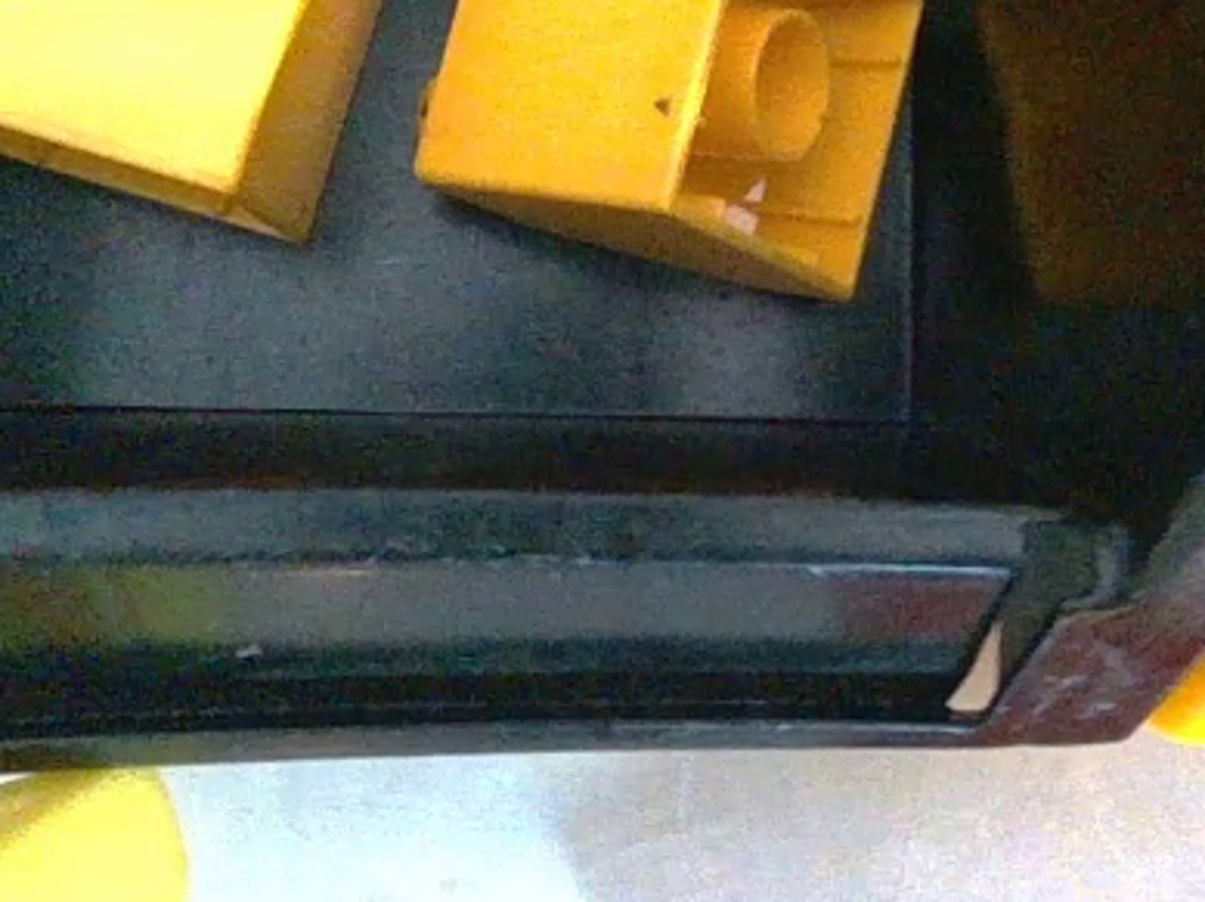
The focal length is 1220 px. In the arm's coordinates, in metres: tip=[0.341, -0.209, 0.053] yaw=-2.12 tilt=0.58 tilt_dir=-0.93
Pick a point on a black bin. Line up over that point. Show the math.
Black bin: pixel (422, 609)
Spot straight below the gripper: (706, 731)
Gap right in the image ≈ -0.027 m
Gap up in the image ≈ 0.019 m
Image right, in the arm's axes = (cos(yaw), sin(yaw)) = (cos(-2.12), sin(-2.12)) = (-0.522, -0.853)
Image up, in the arm's axes = (-sin(yaw), cos(yaw)) = (0.853, -0.522)
Move = gap right × image right + gap up × image up = -0.027 × (-0.522, -0.853) + 0.019 × (0.853, -0.522) = (0.030, 0.013) m
Target = tip + move = (0.341, -0.209) + (0.030, 0.013) = (0.371, -0.196) m
Distance to move = √(0.030² + 0.013²) = 0.033 m
Already lined up (within 0.02 m)? 0.033 ≥ 0.02, so no
